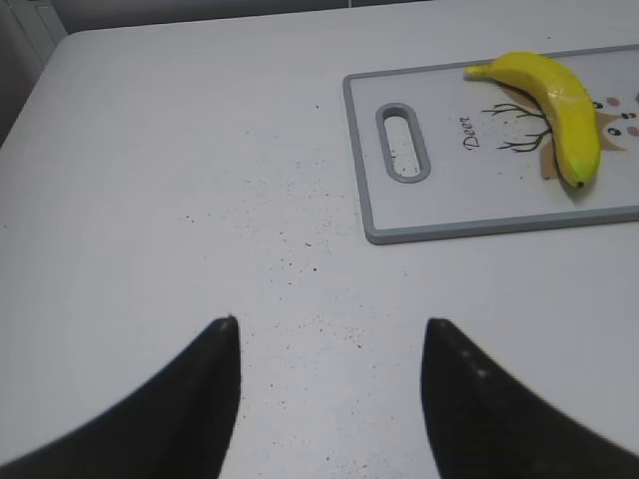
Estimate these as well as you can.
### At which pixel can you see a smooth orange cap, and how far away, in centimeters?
I can't answer that: there isn't a smooth orange cap in the photo.

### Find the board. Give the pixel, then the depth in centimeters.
[449, 205], 41.9 cm

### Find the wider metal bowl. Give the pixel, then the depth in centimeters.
This photo doesn't show any wider metal bowl.

